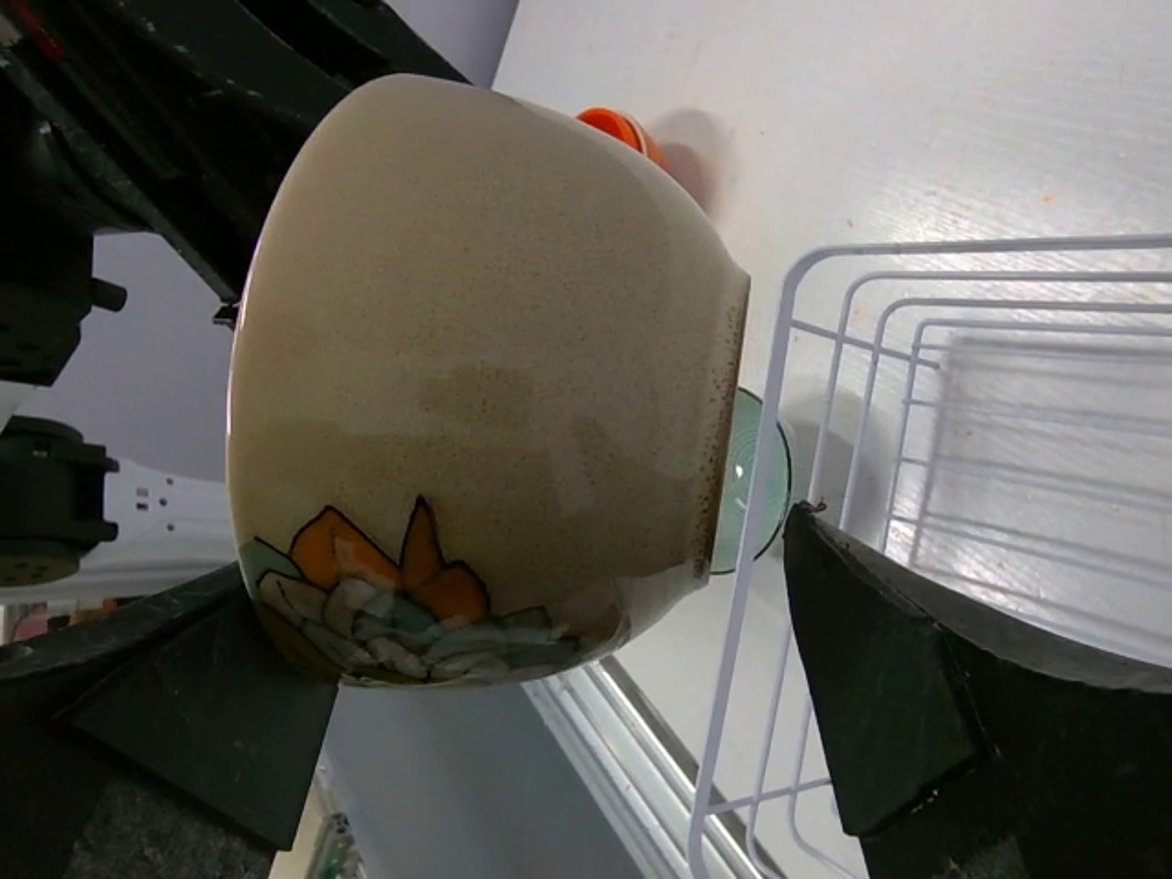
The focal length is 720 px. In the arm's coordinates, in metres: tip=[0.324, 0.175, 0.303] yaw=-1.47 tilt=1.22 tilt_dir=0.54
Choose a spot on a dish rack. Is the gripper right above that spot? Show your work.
Dish rack: pixel (986, 379)
Going straight down, the gripper lands at: (1065, 533)
Gap right in the image: about -0.028 m
Gap up in the image: about 0.078 m
Image right, in the arm's axes = (cos(yaw), sin(yaw)) = (cos(-1.47), sin(-1.47)) = (0.101, -0.995)
Image up, in the arm's axes = (-sin(yaw), cos(yaw)) = (0.995, 0.101)
Move = gap right * image right + gap up * image up = -0.028 * (0.101, -0.995) + 0.078 * (0.995, 0.101) = (0.075, 0.036) m
Target = tip + move = (0.324, 0.175) + (0.075, 0.036) = (0.399, 0.211) m
Distance to move = sqrt(0.075^2 + 0.036^2) = 0.083 m
Lined up (within 0.02 m)? 0.083 >= 0.02, so no
